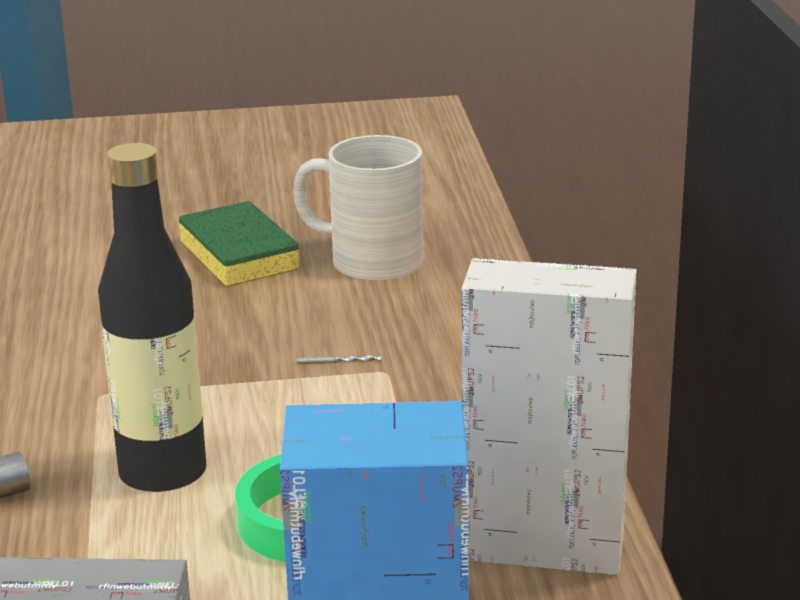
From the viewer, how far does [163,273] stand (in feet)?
3.511

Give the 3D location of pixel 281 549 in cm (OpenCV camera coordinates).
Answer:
(-7.3, 15.5, 105.2)

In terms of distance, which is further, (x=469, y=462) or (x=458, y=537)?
(x=469, y=462)

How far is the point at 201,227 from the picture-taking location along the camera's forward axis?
57.08 inches

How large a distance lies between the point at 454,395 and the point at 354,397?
0.073 metres

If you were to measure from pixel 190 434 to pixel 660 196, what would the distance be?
2086mm

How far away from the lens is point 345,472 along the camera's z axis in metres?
0.850

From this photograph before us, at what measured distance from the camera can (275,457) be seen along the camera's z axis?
3.675 ft

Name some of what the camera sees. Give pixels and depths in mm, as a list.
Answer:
- bottle (149, 335): 1077 mm
- mug (370, 205): 1378 mm

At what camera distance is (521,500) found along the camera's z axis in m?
1.026

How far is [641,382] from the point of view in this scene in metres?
2.492

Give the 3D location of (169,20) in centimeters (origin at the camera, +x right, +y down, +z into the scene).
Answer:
(-55.7, -67.5, 410.0)

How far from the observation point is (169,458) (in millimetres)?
1120

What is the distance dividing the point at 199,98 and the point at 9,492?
255.6cm

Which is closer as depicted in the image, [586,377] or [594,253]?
[586,377]

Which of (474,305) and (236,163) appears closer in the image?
(474,305)

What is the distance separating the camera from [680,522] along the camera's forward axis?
2.014m

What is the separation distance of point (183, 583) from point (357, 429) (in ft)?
0.590
